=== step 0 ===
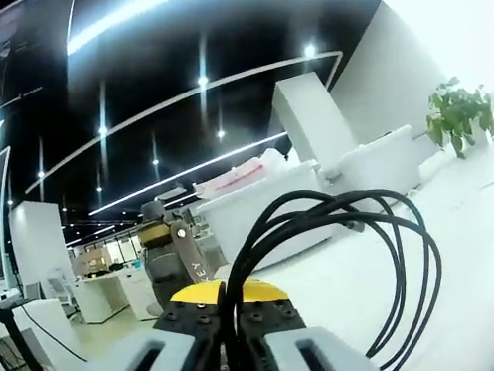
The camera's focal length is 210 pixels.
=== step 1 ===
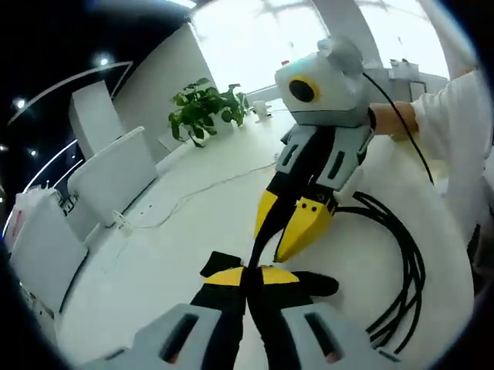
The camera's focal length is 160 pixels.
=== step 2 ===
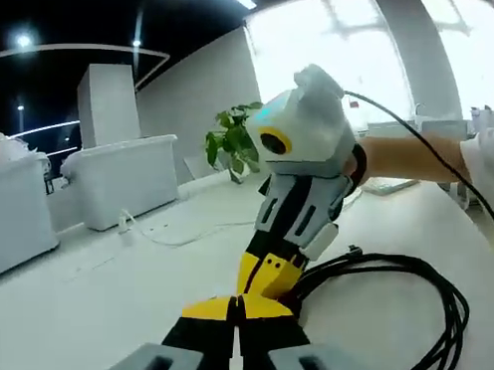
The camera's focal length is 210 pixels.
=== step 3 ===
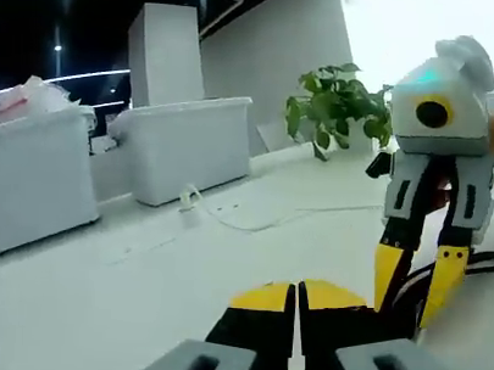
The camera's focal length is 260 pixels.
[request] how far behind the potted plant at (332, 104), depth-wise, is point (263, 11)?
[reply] 2.2 m
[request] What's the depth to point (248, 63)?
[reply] 3.4 m
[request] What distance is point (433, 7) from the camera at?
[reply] 1.4 m
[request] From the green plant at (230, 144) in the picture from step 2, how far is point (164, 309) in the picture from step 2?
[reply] 0.7 m
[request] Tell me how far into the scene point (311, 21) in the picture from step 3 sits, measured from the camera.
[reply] 2.4 m
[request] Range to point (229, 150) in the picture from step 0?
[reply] 5.2 m
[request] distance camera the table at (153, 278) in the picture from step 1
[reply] 0.2 m
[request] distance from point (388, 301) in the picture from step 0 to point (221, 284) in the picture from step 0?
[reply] 0.3 m
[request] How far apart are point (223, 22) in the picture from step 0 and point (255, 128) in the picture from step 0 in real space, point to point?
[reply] 2.9 m
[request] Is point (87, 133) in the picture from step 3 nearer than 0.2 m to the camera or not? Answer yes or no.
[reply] No
